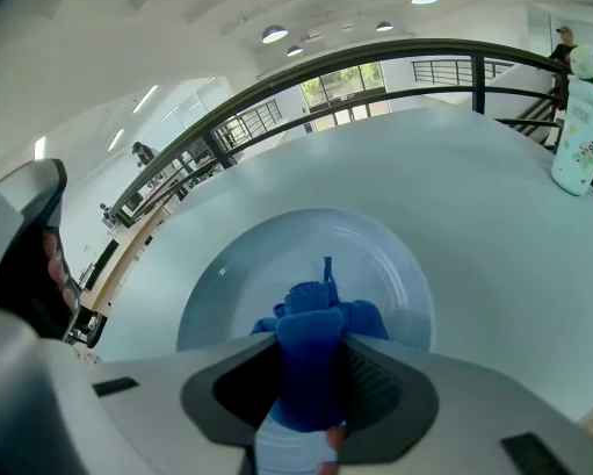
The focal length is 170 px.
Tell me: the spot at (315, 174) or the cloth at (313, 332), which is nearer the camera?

the cloth at (313, 332)

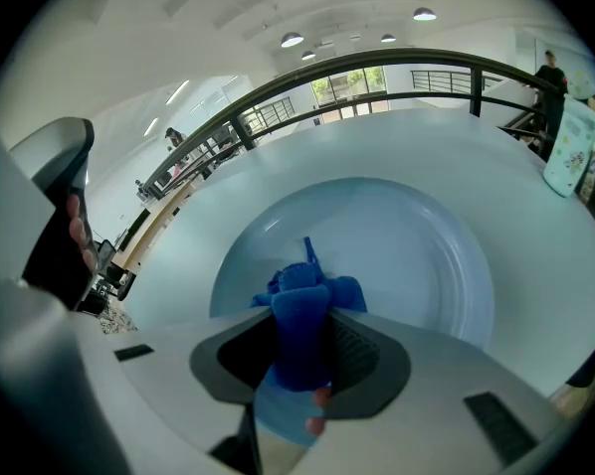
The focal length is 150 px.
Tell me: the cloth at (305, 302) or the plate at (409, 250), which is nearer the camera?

the cloth

